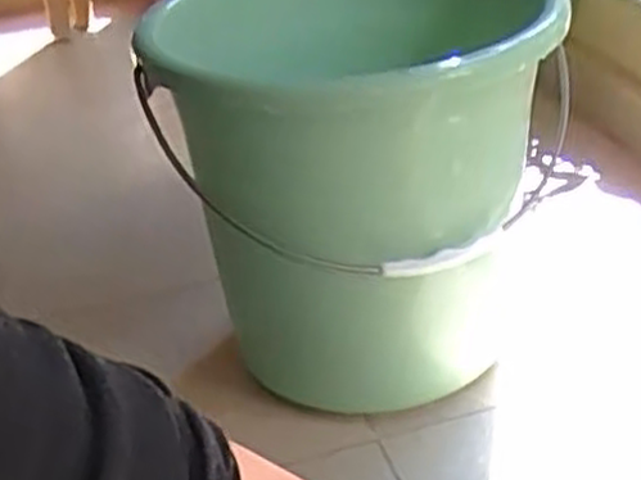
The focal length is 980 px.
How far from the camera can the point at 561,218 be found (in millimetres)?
1107

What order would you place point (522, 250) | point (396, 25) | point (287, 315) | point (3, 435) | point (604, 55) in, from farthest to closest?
point (604, 55)
point (522, 250)
point (396, 25)
point (287, 315)
point (3, 435)

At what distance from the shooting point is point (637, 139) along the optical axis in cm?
119.0

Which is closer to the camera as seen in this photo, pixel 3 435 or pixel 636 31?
pixel 3 435

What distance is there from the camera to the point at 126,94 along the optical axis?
170.6 centimetres

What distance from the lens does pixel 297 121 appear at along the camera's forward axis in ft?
2.176

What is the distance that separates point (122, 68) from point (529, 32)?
1.235 meters

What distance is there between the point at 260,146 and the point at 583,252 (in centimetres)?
50.6

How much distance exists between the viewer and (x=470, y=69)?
65.1 centimetres

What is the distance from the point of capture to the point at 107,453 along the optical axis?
0.239 meters

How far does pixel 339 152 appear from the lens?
67.5cm

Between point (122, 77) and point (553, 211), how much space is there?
0.936 meters

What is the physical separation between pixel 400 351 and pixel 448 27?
0.307 meters

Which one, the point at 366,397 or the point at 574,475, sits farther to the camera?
the point at 574,475

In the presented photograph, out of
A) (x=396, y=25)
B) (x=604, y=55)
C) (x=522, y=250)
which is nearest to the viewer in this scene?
(x=396, y=25)

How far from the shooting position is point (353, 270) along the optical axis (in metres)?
0.716

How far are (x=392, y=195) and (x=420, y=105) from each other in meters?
0.067

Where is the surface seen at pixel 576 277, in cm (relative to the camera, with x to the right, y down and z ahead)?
(27.5, 4.1, 104.6)

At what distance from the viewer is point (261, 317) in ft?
2.599

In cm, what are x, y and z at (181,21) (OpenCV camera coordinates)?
(-13.0, -20.5, 92.8)

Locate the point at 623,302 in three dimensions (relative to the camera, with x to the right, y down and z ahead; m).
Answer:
(0.313, 0.064, 1.002)

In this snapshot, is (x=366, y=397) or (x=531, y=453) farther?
(x=531, y=453)

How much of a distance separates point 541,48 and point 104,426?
0.505m
